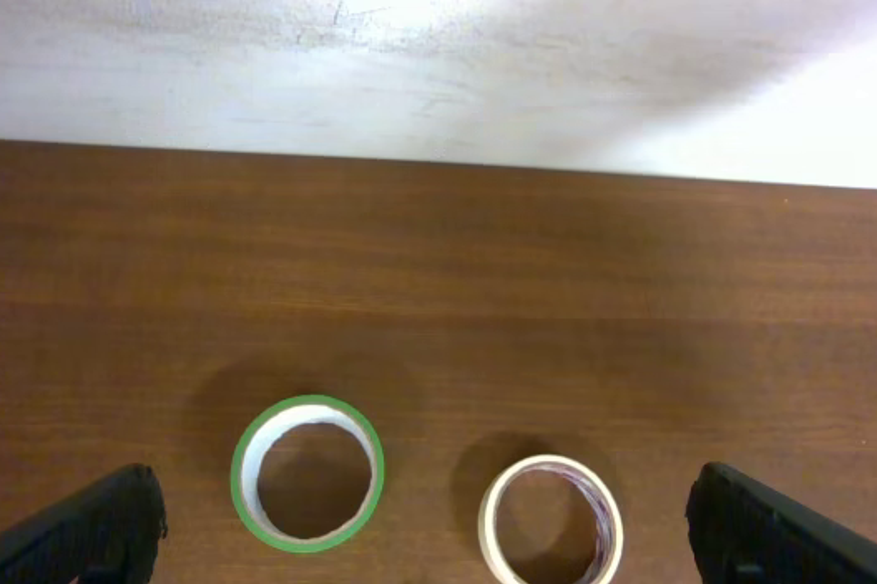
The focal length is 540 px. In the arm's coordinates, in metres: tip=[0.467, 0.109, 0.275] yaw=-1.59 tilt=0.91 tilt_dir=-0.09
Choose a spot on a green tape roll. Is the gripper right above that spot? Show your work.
Green tape roll: pixel (309, 408)
Going straight down, the gripper lands at: (388, 542)
Gap right in the image ~ -0.052 m
Gap up in the image ~ 0.074 m
Image right, in the arm's axes = (cos(yaw), sin(yaw)) = (cos(-1.59), sin(-1.59)) = (-0.019, -1.000)
Image up, in the arm's axes = (-sin(yaw), cos(yaw)) = (1.000, -0.019)
Move = gap right * image right + gap up * image up = -0.052 * (-0.019, -1.000) + 0.074 * (1.000, -0.019) = (0.075, 0.051) m
New position = tip + move = (0.467, 0.109) + (0.075, 0.051) = (0.542, 0.160) m
Distance to move = sqrt(0.075**2 + 0.051**2) = 0.091 m
Lined up (within 0.02 m)? 0.091 >= 0.02, so no
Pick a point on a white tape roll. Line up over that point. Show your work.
White tape roll: pixel (547, 463)
Going straight down, the gripper lands at: (388, 542)
Gap right in the image ~ 0.104 m
Gap up in the image ~ 0.048 m
Image right, in the arm's axes = (cos(yaw), sin(yaw)) = (cos(-1.59), sin(-1.59)) = (-0.019, -1.000)
Image up, in the arm's axes = (-sin(yaw), cos(yaw)) = (1.000, -0.019)
Move = gap right * image right + gap up * image up = 0.104 * (-0.019, -1.000) + 0.048 * (1.000, -0.019) = (0.046, -0.105) m
New position = tip + move = (0.467, 0.109) + (0.046, -0.105) = (0.513, 0.004) m
Distance to move = sqrt(0.046**2 + (-0.105)**2) = 0.115 m
Lined up before moving (within 0.02 m)? 0.115 >= 0.02, so no
